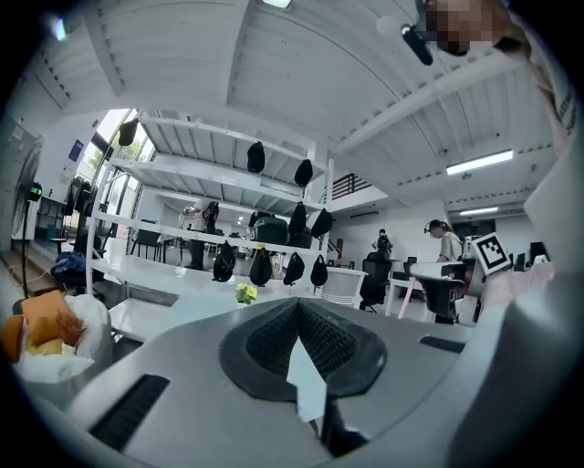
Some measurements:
What's the depth of the spot at (410, 253) in this frame? I need it in metres. Just the number.
3.14
Which is further into the scene, the spot at (350, 183) or the spot at (250, 201)?
spot at (350, 183)
Any idea how far the spot at (396, 226) is from the spot at (410, 253)? I need it in metres. Just the number.
0.93
